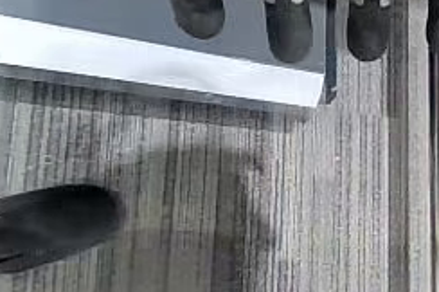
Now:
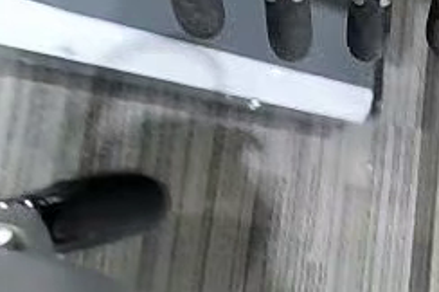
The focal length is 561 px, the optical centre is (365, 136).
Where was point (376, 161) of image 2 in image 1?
[343, 152]
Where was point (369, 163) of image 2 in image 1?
[335, 154]
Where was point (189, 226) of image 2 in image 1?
[147, 234]
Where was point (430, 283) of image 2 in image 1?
[410, 272]
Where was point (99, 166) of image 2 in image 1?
[44, 179]
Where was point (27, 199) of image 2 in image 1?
out of view
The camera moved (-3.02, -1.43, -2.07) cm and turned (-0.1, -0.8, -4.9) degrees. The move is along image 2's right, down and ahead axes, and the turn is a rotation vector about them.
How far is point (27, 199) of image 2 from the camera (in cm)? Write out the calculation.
In image 1: out of view, so can't triangulate
Depth by eye ~ 49.3 cm
